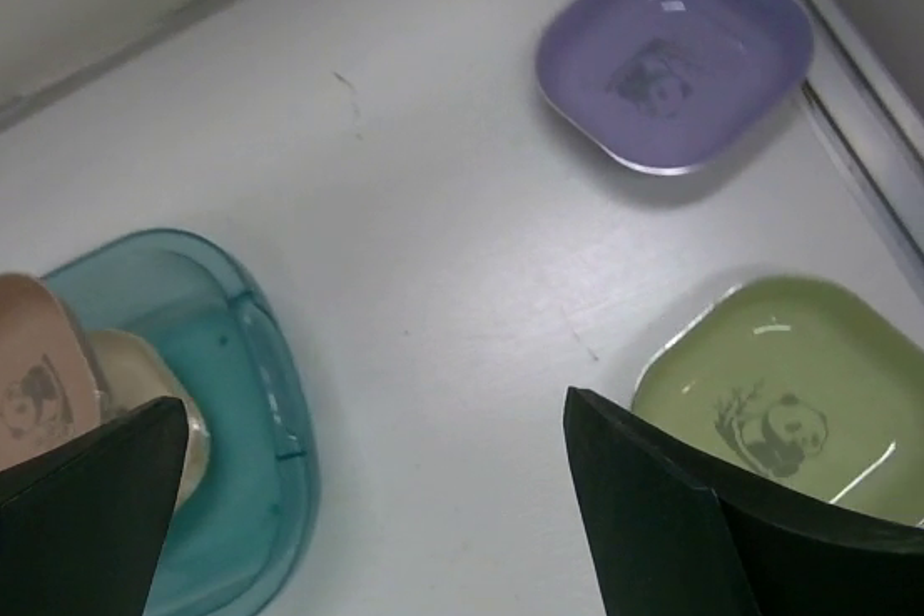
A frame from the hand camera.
Suppose two grippers wait at opposite side edges of the image. Which one, left or right, has the shorter reach to the lavender plate at pixel (682,45)? Answer: right
Of the two sideways gaps around the lavender plate at pixel (682,45), is the gap to the left border the larger one? Answer: yes
